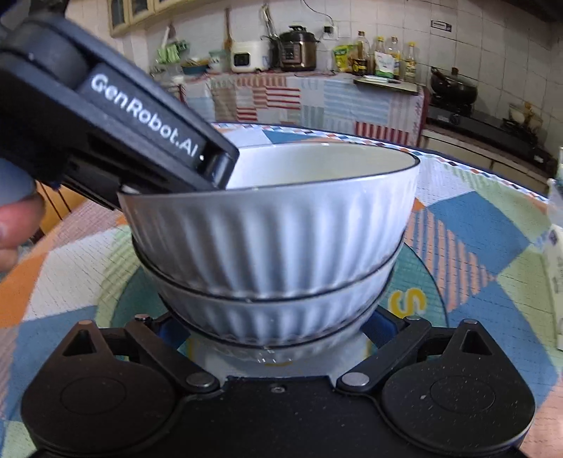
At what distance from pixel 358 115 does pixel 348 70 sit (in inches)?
16.71

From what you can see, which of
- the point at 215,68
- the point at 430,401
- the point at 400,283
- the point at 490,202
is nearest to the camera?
the point at 430,401

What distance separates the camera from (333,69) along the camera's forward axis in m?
1.261

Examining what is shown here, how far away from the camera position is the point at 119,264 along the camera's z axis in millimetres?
247

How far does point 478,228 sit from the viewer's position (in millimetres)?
251

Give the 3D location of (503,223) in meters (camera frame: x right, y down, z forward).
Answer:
(0.305, -0.030, 0.256)

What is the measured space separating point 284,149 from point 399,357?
0.121 m

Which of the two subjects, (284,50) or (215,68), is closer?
(284,50)

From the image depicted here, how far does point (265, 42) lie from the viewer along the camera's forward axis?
1.202 meters

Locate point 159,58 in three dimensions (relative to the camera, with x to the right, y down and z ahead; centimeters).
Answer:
(-92.7, -148.1, 154.0)

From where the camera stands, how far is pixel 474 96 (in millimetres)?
850

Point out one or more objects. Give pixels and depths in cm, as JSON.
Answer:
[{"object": "teal patterned plate", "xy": [418, 282], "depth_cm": 15.9}]

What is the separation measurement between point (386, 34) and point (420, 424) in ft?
5.306

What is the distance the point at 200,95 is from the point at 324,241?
159.3cm

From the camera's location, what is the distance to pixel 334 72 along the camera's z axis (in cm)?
119.1

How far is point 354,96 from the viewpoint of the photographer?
97.2cm

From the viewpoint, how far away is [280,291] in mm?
69
